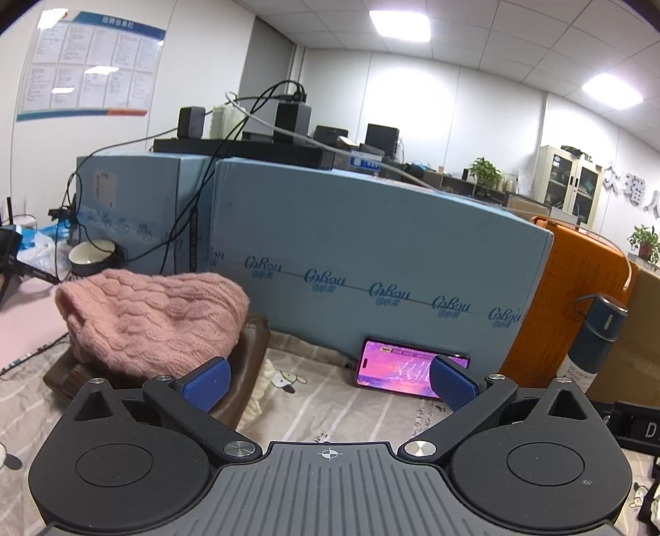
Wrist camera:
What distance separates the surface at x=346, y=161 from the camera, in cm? 219.1
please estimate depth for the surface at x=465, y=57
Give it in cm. 257.7
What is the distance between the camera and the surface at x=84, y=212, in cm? 55.3
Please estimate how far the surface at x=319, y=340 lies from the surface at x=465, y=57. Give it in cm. 376.3
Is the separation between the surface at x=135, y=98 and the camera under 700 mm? nope
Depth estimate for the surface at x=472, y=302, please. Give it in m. 0.387
